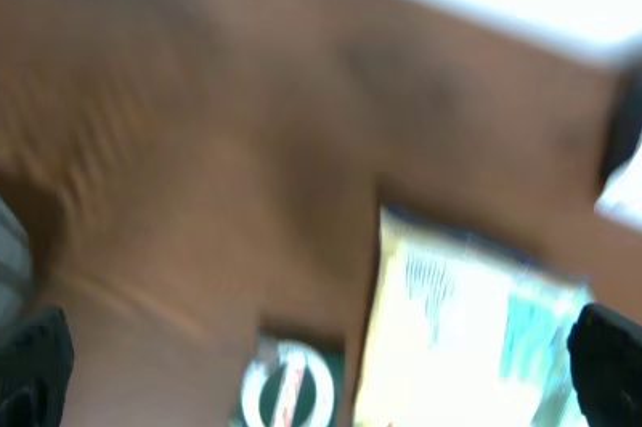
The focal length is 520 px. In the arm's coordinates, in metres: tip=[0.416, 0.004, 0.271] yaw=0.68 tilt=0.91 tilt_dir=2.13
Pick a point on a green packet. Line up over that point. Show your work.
Green packet: at (466, 371)
Spot straight below the gripper: (248, 383)
Error right in the image ≈ 0.153 m
Error up in the image ≈ 0.008 m
Image right, in the arm's axes = (cos(yaw), sin(yaw)) = (cos(0.68), sin(0.68)) = (0.778, 0.629)
Image up, in the arm's axes = (-sin(yaw), cos(yaw)) = (-0.629, 0.778)
Move = error right × image right + error up × image up = 0.153 × (0.778, 0.629) + 0.008 × (-0.629, 0.778) = (0.114, 0.102) m
Target = tip + move = (0.416, 0.004) + (0.114, 0.102) = (0.530, 0.106) m
Length of the move = √(0.114² + 0.102²) = 0.153 m
Lined up before moving (within 0.02 m)? 0.153 ≥ 0.02, so no
